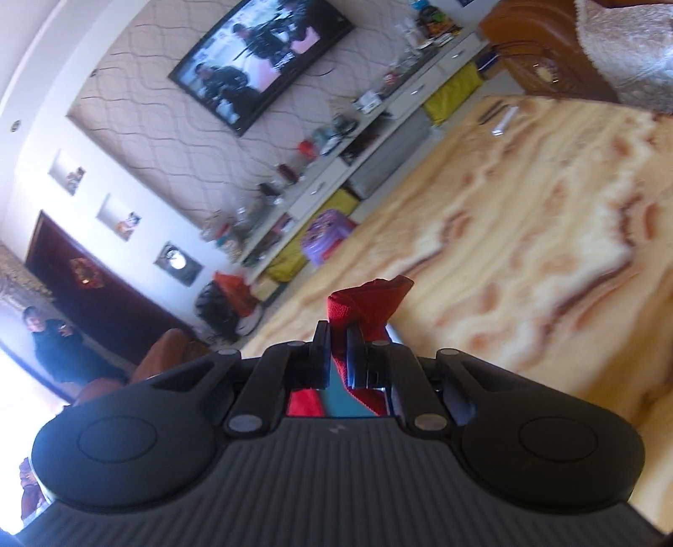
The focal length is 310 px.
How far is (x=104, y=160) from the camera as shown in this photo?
180.7cm

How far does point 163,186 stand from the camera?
2.037 m

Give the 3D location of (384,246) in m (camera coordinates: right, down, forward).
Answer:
(0.097, -0.025, 0.651)

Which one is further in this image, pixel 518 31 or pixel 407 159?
pixel 407 159

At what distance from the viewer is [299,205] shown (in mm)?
2002

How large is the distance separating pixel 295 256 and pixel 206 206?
79.8cm

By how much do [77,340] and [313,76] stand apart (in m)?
3.034

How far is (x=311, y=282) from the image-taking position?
0.801m

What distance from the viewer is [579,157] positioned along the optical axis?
0.371 m

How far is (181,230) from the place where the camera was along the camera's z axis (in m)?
2.142

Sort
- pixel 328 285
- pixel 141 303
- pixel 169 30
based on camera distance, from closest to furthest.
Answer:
1. pixel 328 285
2. pixel 169 30
3. pixel 141 303

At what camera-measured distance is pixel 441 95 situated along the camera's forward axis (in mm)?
1828

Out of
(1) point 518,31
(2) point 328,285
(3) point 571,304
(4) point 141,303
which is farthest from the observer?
(4) point 141,303

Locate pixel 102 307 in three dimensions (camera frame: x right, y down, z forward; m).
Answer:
(-2.181, 0.462, 2.270)

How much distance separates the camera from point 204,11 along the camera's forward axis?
153.9 cm

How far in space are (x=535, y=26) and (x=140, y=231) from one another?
2.743 m

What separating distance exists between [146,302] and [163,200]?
37.36 inches

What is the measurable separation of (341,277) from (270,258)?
145.1 centimetres

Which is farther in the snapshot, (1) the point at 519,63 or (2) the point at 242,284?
(2) the point at 242,284

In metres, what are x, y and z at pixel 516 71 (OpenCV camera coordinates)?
(0.860, -0.900, 1.126)

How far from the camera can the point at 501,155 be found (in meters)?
0.532

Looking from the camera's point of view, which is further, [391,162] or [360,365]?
[391,162]

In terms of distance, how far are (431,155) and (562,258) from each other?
48.7 cm
